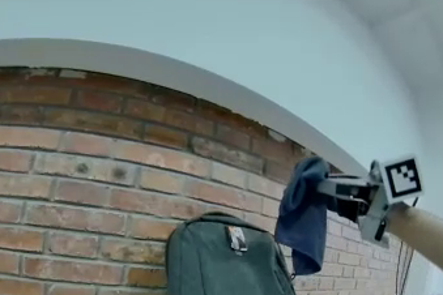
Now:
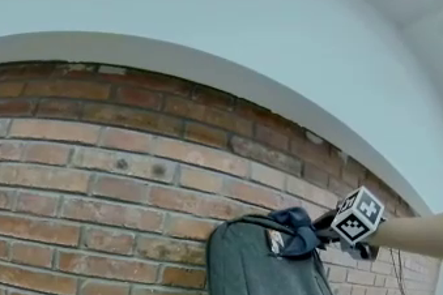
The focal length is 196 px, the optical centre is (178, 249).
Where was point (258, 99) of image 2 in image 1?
[217, 100]
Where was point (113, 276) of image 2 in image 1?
[78, 279]
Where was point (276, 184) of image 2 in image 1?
[237, 183]
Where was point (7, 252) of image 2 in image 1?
out of view
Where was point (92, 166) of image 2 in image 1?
[53, 171]
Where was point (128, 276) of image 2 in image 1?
[94, 278]
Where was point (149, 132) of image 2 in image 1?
[109, 135]
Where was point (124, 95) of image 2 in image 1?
[85, 99]
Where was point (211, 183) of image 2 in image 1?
[171, 184]
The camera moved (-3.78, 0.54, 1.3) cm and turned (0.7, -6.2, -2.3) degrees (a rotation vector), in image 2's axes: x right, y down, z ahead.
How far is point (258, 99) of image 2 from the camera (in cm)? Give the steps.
Match in image 1: (217, 100)
Lens distortion: too large to triangulate
Depth by eye ≈ 39.7 cm
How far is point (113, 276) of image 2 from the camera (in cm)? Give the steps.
Match in image 1: (78, 279)
Lens distortion: too large to triangulate
Depth by eye ≈ 43.5 cm
